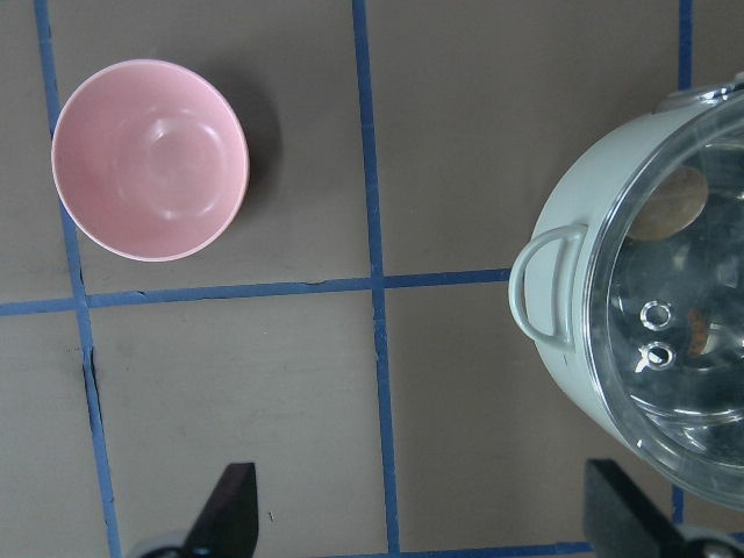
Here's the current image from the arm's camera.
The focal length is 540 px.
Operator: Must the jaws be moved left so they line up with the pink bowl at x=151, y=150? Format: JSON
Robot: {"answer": true}
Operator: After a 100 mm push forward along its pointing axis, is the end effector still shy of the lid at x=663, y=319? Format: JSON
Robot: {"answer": true}
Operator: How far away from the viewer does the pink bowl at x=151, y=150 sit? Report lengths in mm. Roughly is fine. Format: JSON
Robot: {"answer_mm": 410}
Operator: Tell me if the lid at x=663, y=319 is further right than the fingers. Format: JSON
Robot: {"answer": true}
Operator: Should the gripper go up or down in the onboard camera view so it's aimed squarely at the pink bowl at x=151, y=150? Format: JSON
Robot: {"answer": "up"}
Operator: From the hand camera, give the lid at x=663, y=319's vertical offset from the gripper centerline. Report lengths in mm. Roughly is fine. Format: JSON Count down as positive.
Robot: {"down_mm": -6}
